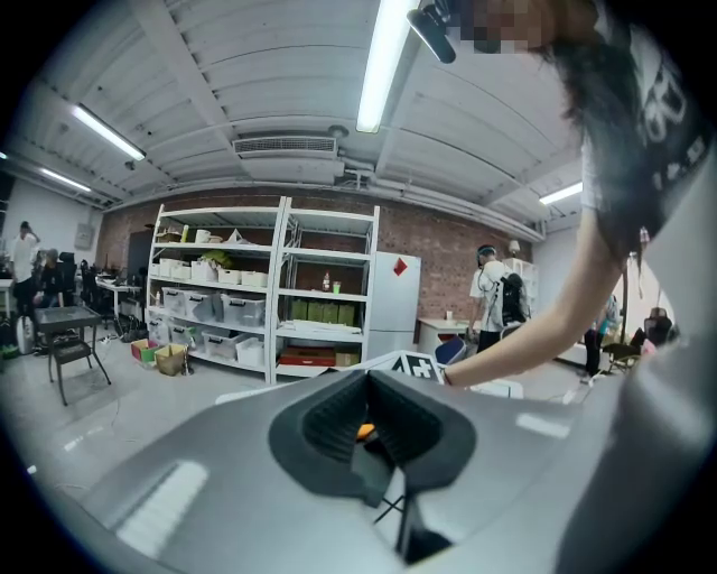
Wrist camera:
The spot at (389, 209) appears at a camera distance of 2.454 meters.
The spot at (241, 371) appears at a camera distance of 1.661 meters.
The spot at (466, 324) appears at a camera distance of 2.258 meters.
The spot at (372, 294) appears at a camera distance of 1.687 meters.
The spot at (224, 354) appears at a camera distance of 1.473 meters.
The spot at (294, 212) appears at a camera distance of 1.664 meters.
